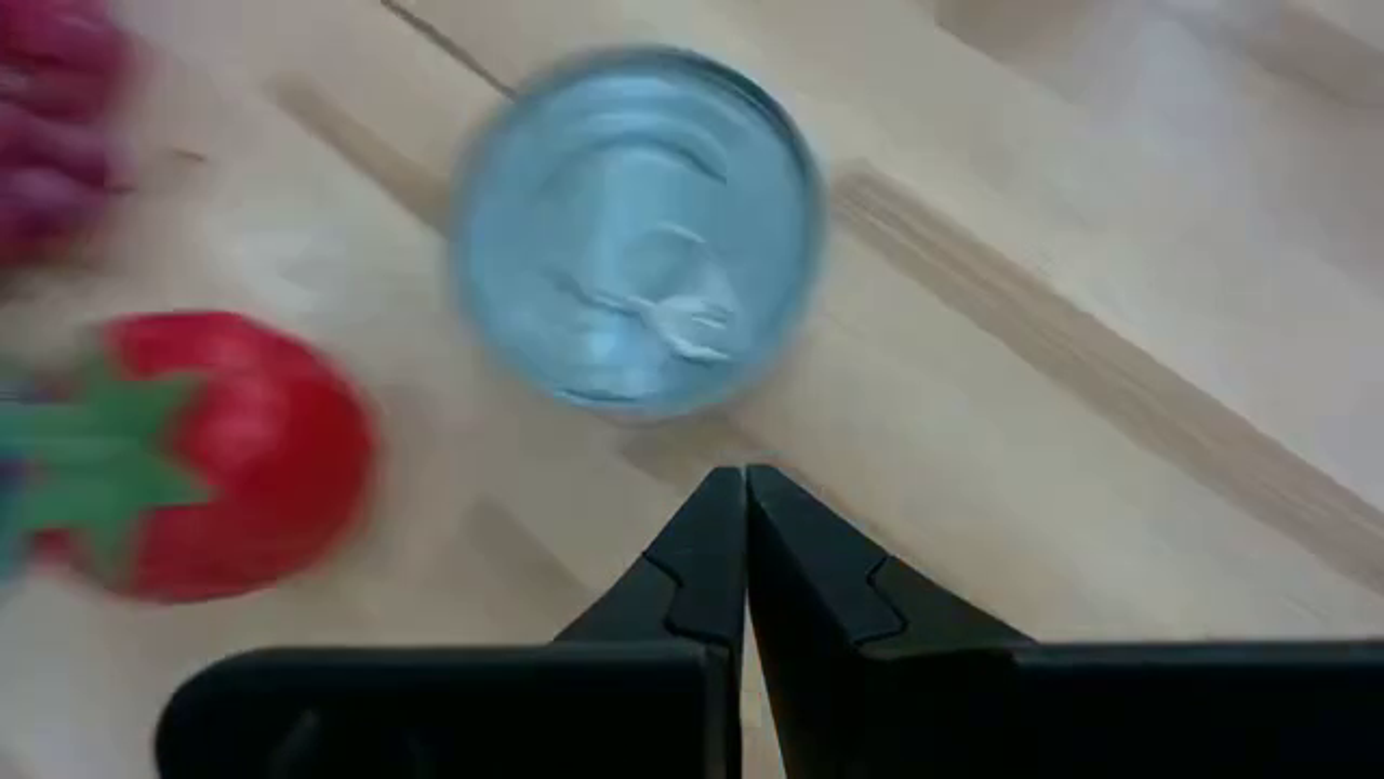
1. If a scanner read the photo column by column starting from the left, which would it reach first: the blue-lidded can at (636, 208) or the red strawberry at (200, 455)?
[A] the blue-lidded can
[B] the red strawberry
B
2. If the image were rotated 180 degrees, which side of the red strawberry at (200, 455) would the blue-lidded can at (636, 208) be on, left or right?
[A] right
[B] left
B
